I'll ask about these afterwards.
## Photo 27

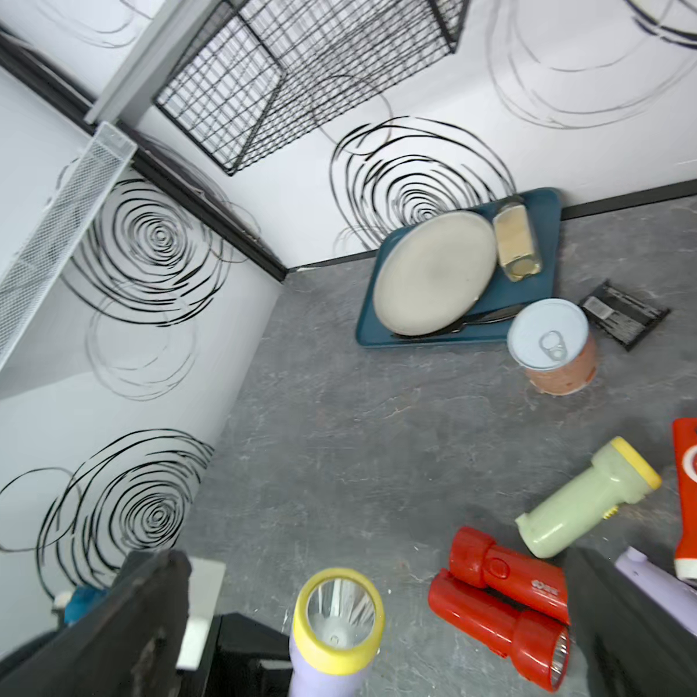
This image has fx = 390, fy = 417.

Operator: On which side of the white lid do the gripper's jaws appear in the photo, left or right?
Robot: Left.
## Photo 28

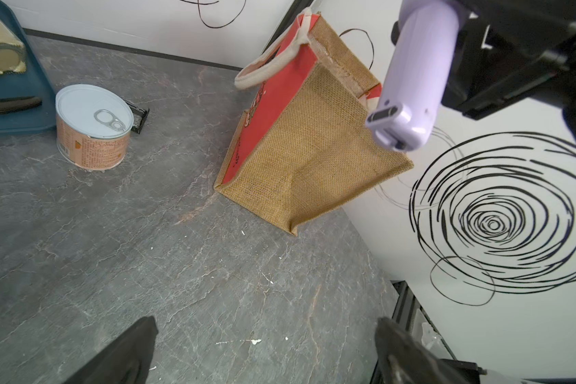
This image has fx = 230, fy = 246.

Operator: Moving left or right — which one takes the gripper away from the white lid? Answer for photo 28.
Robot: Right.
